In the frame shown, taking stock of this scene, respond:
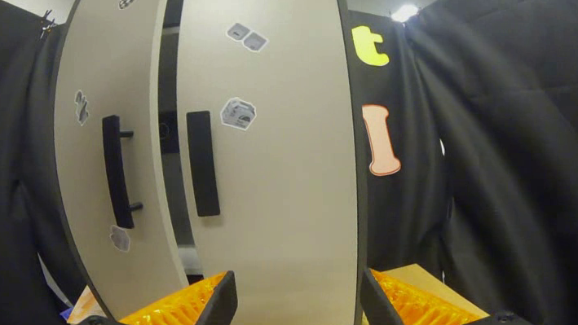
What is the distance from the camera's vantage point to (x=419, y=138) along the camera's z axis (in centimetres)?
102.2

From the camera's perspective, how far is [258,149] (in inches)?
12.81

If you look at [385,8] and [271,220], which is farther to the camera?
[385,8]

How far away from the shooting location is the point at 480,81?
742 millimetres

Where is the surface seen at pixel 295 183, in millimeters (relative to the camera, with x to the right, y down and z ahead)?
(9, 32, 342)

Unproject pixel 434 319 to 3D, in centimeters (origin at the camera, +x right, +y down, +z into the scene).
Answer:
(5.9, 7.4, 7.6)

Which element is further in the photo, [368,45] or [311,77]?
[368,45]

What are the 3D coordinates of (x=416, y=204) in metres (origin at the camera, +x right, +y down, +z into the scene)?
(0.535, 0.201, 0.983)

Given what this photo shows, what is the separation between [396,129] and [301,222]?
82.0cm

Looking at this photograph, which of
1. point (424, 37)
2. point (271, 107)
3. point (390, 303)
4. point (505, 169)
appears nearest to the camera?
point (390, 303)

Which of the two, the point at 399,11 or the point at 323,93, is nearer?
the point at 323,93

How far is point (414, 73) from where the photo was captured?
107.7cm

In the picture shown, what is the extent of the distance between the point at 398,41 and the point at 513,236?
1.130 metres

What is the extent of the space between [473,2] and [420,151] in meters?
0.793

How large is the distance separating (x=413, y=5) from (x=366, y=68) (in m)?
0.617

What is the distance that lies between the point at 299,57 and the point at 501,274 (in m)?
1.035

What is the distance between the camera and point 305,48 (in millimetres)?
327

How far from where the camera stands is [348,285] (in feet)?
1.255

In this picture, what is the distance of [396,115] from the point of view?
102.0cm

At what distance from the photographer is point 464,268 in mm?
813

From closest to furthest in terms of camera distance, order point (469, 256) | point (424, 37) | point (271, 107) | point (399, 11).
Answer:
point (271, 107)
point (469, 256)
point (424, 37)
point (399, 11)

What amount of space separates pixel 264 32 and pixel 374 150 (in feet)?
2.390

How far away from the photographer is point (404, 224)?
0.969 metres
